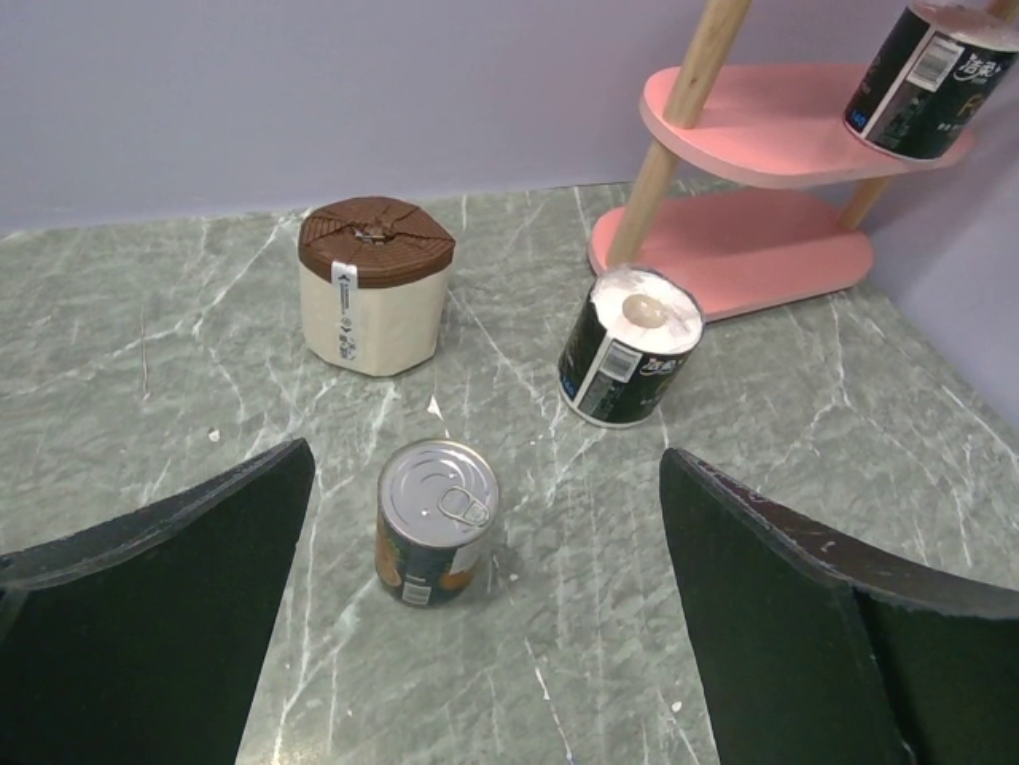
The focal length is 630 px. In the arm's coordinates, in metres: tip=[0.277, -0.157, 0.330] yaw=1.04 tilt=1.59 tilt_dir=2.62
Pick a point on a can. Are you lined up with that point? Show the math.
Can: pixel (437, 485)
Going straight down, the gripper lands at: (396, 736)
Offset right in the image ≈ 0.002 m
Offset up in the image ≈ 0.116 m
Image right, in the arm's axes = (cos(yaw), sin(yaw)) = (cos(1.04), sin(1.04)) = (0.506, 0.862)
Image up, in the arm's axes = (-sin(yaw), cos(yaw)) = (-0.862, 0.506)
Move = offset right × image right + offset up × image up = 0.002 × (0.506, 0.862) + 0.116 × (-0.862, 0.506) = (-0.099, 0.060) m
New position = tip + move = (0.277, -0.157) + (-0.099, 0.060) = (0.178, -0.097) m
Length of the move = √((-0.099)² + 0.060²) = 0.116 m
Lined up (within 0.02 m)? 0.116 ≥ 0.02, so no
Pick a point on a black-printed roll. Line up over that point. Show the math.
Black-printed roll: pixel (639, 330)
Going straight down, the gripper lands at: (396, 736)
Offset right in the image ≈ 0.149 m
Offset up in the image ≈ 0.275 m
Image right, in the arm's axes = (cos(yaw), sin(yaw)) = (cos(1.04), sin(1.04)) = (0.506, 0.862)
Image up, in the arm's axes = (-sin(yaw), cos(yaw)) = (-0.862, 0.506)
Move = offset right × image right + offset up × image up = 0.149 × (0.506, 0.862) + 0.275 × (-0.862, 0.506) = (-0.162, 0.268) m
New position = tip + move = (0.277, -0.157) + (-0.162, 0.268) = (0.115, 0.111) m
Length of the move = √((-0.162)² + 0.268²) = 0.313 m
Already lined up (within 0.02 m)? 0.313 ≥ 0.02, so no
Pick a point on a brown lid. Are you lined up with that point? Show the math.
Brown lid: pixel (387, 238)
Going straight down, the gripper lands at: (396, 736)
Offset right in the image ≈ -0.058 m
Offset up in the image ≈ 0.326 m
Image right, in the arm's axes = (cos(yaw), sin(yaw)) = (cos(1.04), sin(1.04)) = (0.506, 0.862)
Image up, in the arm's axes = (-sin(yaw), cos(yaw)) = (-0.862, 0.506)
Move = offset right × image right + offset up × image up = -0.058 × (0.506, 0.862) + 0.326 × (-0.862, 0.506) = (-0.310, 0.115) m
New position = tip + move = (0.277, -0.157) + (-0.310, 0.115) = (-0.033, -0.042) m
Length of the move = √((-0.310)² + 0.115²) = 0.331 m
Lined up (within 0.02 m)? 0.331 ≥ 0.02, so no
